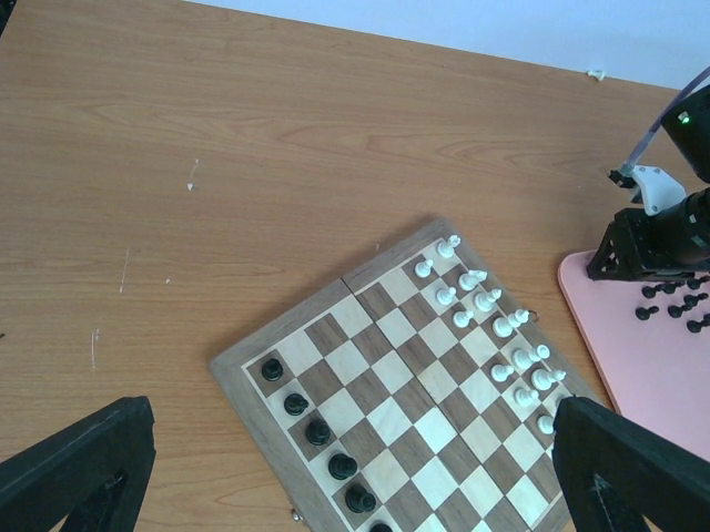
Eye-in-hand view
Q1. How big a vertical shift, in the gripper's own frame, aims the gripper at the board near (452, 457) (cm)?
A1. 23.0 down

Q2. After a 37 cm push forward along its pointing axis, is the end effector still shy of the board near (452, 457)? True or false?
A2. false

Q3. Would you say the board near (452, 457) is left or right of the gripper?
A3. right

